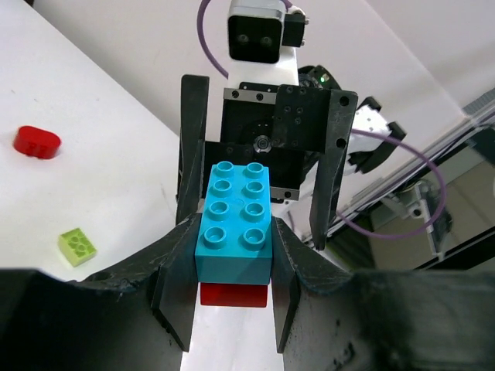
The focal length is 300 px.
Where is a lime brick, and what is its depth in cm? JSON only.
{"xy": [78, 250], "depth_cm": 43.6}
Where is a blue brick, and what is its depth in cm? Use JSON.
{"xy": [234, 239], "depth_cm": 12.7}
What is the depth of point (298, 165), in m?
0.260
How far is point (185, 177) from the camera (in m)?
0.206
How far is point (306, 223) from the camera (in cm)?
94.6
